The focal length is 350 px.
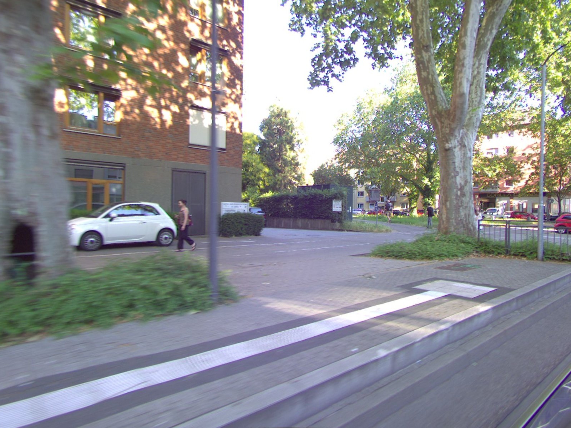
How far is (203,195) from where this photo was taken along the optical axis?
17334mm

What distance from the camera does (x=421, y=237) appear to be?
10.2 meters

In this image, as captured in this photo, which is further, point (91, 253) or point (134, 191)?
point (134, 191)

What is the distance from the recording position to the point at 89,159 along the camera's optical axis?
1415cm

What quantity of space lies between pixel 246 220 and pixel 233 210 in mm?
937

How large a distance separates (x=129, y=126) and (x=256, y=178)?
27722mm

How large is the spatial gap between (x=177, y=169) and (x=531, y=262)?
547 inches

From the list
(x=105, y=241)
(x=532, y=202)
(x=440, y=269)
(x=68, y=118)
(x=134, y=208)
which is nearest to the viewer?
(x=440, y=269)

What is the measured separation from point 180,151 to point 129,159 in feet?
7.57

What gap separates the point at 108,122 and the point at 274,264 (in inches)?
411

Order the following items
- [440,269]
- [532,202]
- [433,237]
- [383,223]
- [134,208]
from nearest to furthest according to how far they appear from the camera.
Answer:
[440,269]
[433,237]
[134,208]
[383,223]
[532,202]

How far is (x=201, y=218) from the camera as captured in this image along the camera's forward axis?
56.6 ft

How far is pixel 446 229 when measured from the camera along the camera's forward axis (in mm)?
10221

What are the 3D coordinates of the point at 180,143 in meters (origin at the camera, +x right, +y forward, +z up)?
(-4.89, 16.48, 3.17)

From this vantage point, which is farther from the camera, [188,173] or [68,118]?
[188,173]

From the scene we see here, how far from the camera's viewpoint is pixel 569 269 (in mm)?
6870

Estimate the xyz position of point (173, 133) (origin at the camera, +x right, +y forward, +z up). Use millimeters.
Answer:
(-5141, 16276, 3572)

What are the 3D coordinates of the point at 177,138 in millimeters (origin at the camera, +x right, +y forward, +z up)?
(-4973, 16413, 3376)

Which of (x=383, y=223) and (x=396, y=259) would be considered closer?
(x=396, y=259)

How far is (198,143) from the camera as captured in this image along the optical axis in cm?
1701

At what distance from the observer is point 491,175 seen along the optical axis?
2062 inches

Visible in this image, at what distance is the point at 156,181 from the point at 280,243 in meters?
6.39

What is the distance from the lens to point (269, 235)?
671 inches
